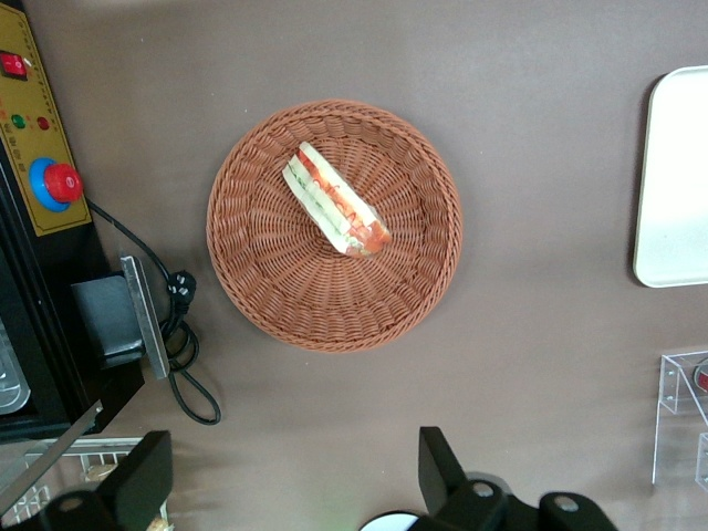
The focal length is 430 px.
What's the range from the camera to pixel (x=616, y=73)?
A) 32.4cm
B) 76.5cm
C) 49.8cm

C

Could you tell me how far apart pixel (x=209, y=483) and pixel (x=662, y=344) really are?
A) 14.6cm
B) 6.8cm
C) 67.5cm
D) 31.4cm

C

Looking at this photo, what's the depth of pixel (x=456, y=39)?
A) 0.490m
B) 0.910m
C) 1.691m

A

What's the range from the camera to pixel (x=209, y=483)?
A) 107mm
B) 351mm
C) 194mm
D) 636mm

D

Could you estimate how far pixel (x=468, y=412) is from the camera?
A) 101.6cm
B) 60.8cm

B

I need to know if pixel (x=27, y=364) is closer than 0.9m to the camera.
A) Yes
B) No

A

